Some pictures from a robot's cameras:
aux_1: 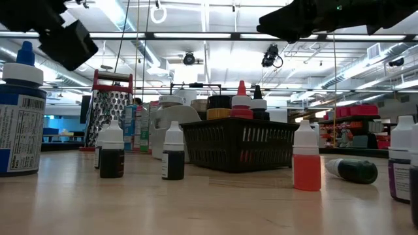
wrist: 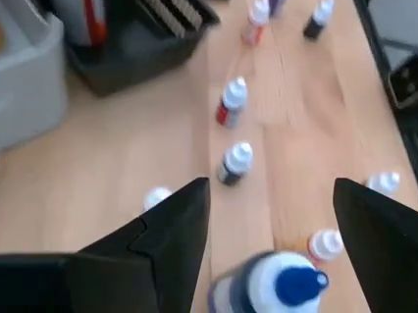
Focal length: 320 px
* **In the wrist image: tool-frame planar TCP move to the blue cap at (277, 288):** Right 0.3cm, then down 4.1cm
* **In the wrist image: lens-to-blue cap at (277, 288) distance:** 12.2cm
